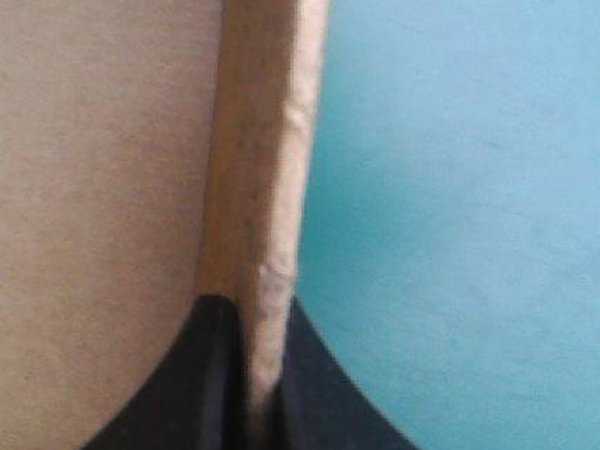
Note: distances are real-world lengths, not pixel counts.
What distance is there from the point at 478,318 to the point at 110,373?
9.9cm

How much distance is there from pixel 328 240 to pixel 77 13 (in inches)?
3.42

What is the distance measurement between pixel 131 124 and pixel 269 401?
0.304 ft

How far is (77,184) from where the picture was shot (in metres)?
0.171

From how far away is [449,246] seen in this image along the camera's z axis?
190 mm

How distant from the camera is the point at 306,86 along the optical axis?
8.9 centimetres

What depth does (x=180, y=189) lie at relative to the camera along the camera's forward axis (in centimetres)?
17.3

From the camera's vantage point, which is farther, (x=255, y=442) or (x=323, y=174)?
(x=323, y=174)

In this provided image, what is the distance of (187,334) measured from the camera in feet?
0.336

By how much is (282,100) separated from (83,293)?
0.355 ft

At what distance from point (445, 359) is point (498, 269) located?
28 mm

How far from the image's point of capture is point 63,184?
0.171 m

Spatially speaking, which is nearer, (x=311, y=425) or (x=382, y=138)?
(x=311, y=425)

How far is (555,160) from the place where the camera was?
186mm

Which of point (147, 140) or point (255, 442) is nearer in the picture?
point (255, 442)

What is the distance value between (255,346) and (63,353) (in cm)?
10.5

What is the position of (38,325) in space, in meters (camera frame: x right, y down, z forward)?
(-0.069, 0.027, 0.180)

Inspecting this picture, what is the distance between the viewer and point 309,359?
0.319 feet

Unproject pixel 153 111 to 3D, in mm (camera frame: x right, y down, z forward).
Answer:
(-36, -28, 167)

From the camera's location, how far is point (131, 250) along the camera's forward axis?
176 mm

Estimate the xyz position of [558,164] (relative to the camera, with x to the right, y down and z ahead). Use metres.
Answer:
(0.067, -0.016, 0.186)
